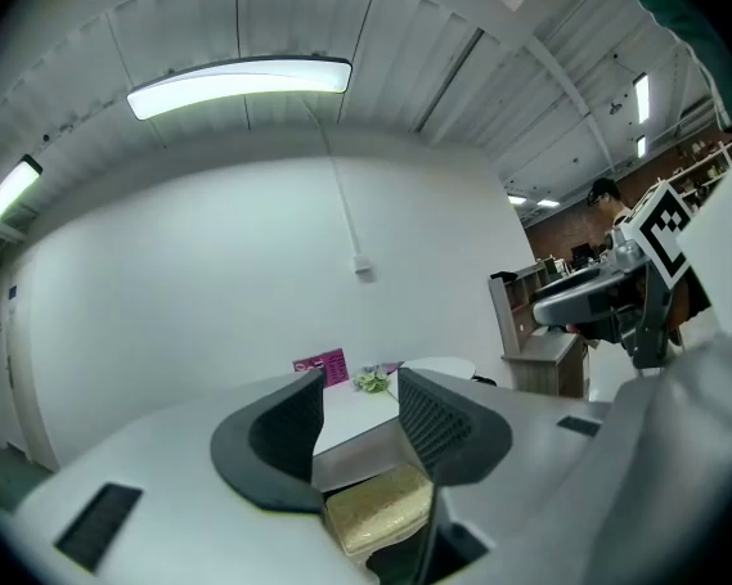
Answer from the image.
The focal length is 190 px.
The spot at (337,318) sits 1023 mm from the camera.
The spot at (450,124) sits 1259 mm from the camera.
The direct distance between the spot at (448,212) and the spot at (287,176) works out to 1223 mm.
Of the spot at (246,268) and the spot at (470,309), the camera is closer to the spot at (246,268).
